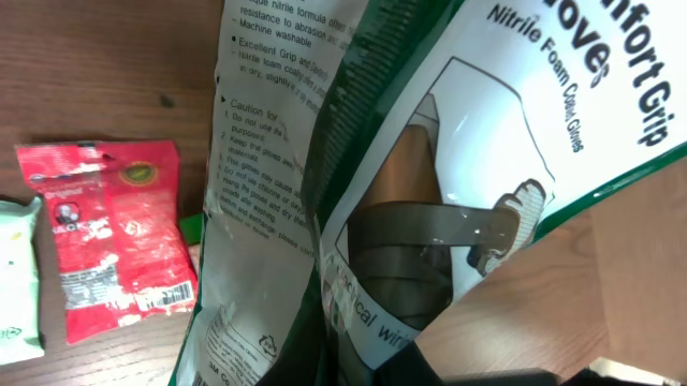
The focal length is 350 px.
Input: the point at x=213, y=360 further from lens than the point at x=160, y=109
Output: Nope
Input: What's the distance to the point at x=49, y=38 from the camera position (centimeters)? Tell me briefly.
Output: Measured from the camera, the point at x=49, y=38 is 30.1 cm away.
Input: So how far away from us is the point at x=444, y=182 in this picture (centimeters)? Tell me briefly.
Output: Measured from the camera, the point at x=444, y=182 is 6.1 cm away.
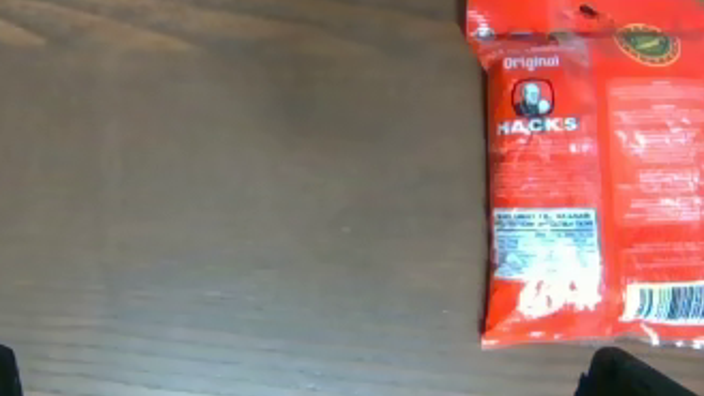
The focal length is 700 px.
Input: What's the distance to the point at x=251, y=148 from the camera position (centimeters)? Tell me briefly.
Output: Measured from the camera, the point at x=251, y=148 is 32.4 cm away.
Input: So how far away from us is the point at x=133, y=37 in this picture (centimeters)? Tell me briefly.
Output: Measured from the camera, the point at x=133, y=37 is 32.2 cm away.
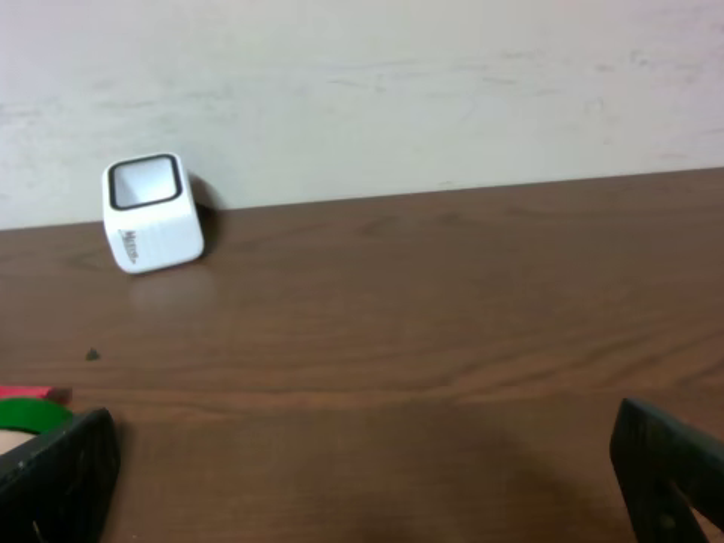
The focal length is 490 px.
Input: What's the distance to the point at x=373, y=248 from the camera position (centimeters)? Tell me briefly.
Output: Measured from the camera, the point at x=373, y=248 is 49.3 cm away.
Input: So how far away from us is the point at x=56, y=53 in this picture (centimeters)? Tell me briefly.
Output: Measured from the camera, the point at x=56, y=53 is 51.7 cm away.
